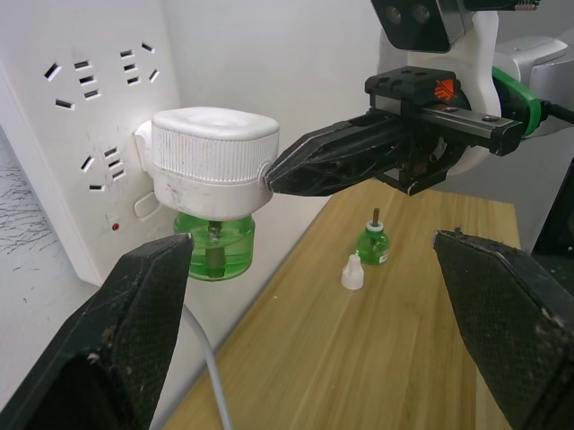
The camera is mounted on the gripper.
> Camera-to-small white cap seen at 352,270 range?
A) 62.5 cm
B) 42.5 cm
B) 42.5 cm
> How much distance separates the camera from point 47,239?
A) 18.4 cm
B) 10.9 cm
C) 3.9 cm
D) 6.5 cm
A) 18.4 cm
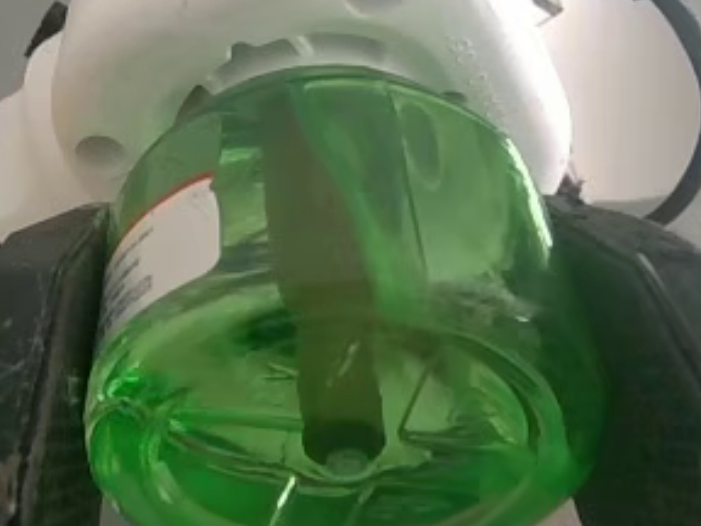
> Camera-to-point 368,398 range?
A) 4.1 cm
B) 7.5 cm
B) 7.5 cm
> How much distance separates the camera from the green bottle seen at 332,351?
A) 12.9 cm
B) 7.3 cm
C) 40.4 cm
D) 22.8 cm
B) 7.3 cm
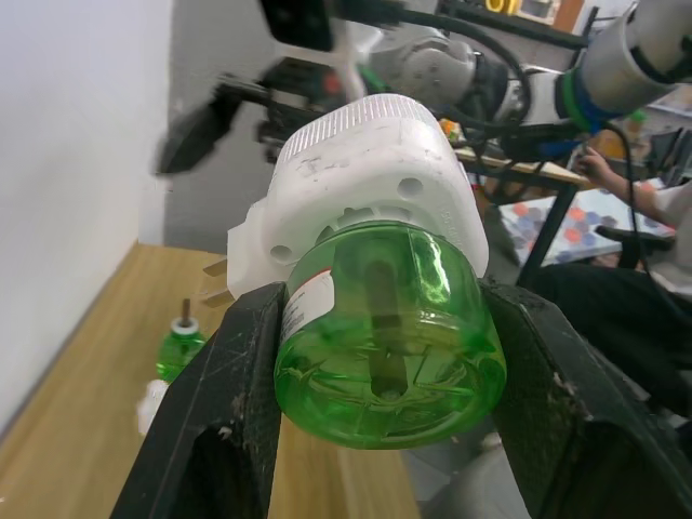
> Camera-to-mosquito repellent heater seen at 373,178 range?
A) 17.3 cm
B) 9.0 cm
B) 9.0 cm
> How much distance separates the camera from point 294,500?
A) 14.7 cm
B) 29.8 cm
B) 29.8 cm
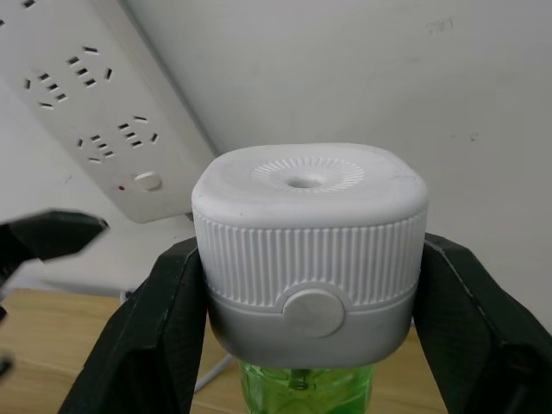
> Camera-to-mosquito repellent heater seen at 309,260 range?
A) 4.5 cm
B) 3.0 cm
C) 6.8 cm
C) 6.8 cm
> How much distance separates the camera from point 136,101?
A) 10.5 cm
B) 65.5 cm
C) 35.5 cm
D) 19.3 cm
D) 19.3 cm
